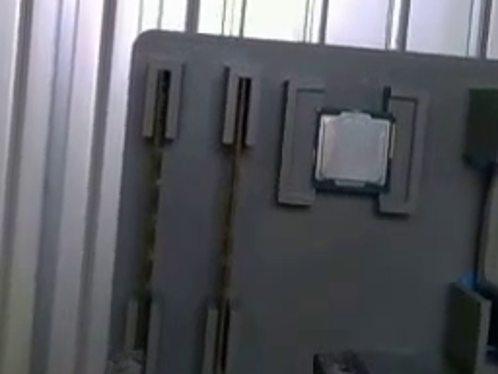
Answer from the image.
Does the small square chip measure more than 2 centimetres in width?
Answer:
yes
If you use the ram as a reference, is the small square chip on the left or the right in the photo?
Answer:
right
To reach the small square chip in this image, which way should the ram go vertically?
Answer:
up
